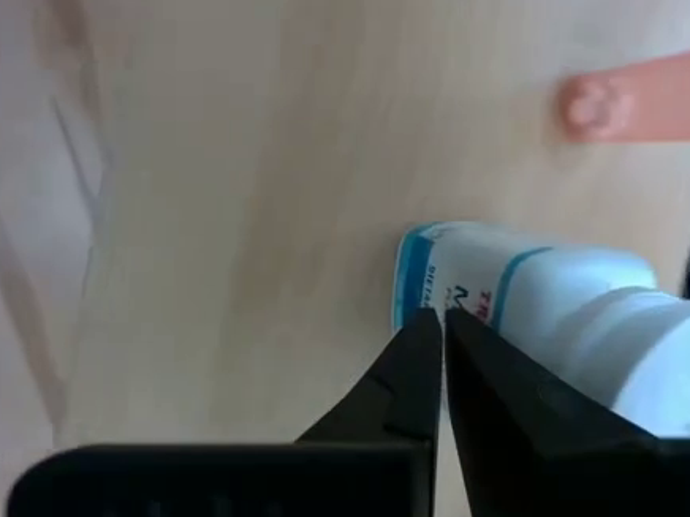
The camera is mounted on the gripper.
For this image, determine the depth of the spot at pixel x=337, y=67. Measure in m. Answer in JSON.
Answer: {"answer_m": 0.155}
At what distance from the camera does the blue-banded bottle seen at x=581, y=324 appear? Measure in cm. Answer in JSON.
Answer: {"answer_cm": 9.3}
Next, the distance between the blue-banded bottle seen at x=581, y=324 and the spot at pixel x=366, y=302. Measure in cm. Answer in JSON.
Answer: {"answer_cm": 8.5}
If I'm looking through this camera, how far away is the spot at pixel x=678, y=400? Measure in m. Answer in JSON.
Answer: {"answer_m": 0.086}
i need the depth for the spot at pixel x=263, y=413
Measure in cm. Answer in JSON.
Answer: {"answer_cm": 16.9}
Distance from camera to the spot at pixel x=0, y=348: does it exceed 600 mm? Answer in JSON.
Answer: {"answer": false}
